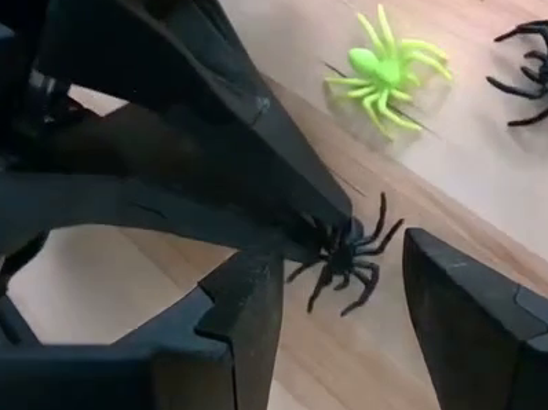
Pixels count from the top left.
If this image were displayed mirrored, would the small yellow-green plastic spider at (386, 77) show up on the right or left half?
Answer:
left
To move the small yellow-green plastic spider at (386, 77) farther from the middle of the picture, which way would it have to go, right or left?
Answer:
right
